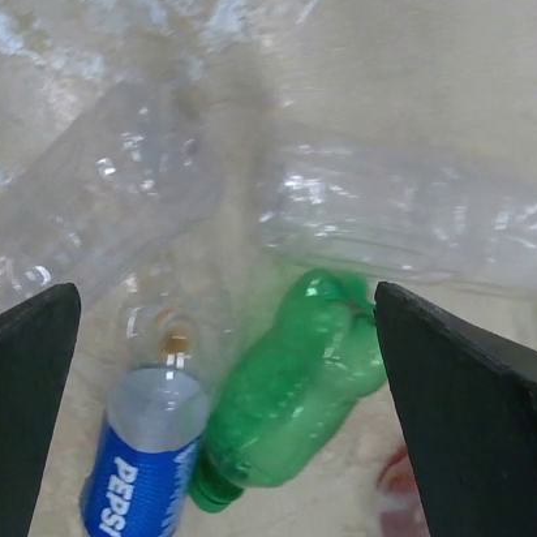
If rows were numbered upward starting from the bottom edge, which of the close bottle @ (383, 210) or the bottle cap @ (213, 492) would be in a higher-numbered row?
the close bottle
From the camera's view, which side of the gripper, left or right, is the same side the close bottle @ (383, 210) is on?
right
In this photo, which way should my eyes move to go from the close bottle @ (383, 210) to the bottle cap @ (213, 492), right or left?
left
